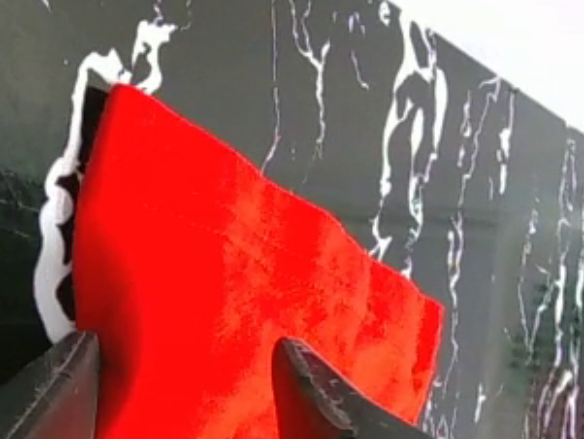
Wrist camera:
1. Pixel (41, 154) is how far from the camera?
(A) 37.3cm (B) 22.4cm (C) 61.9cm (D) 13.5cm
D
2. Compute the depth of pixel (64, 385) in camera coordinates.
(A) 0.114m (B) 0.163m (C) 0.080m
A
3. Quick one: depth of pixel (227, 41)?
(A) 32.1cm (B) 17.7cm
B
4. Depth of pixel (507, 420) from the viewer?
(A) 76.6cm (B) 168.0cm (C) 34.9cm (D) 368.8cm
C
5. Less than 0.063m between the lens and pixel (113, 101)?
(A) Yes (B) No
B
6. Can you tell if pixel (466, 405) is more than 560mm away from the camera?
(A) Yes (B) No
B
